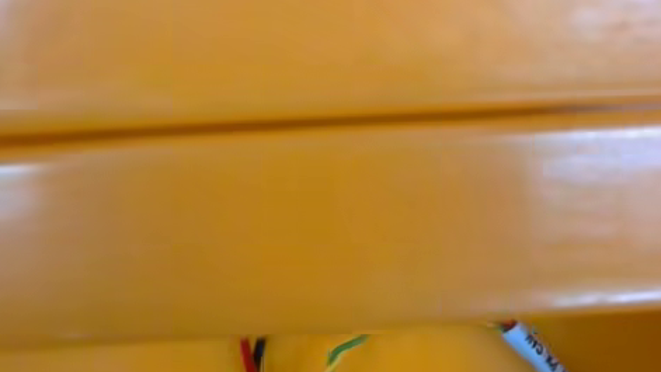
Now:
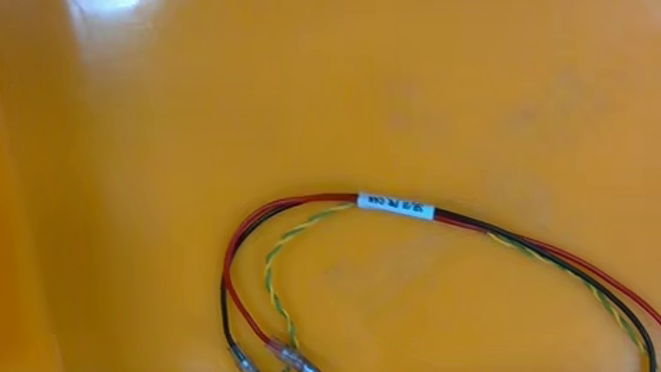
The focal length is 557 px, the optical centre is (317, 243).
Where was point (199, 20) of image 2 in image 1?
out of view
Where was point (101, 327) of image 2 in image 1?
out of view
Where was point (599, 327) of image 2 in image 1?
out of view
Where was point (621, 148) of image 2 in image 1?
out of view
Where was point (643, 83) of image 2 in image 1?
out of view
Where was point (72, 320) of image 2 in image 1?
out of view
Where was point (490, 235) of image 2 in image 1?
out of view
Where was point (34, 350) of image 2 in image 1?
out of view
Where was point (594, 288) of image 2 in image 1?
out of view
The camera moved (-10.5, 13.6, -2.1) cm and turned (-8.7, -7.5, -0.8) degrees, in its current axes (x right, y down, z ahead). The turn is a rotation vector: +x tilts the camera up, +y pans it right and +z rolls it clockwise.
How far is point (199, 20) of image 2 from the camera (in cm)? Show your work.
In image 1: out of view, so can't triangulate
Estimated depth: about 16.5 cm
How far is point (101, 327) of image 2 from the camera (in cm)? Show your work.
In image 1: out of view, so can't triangulate
Estimated depth: about 19.7 cm
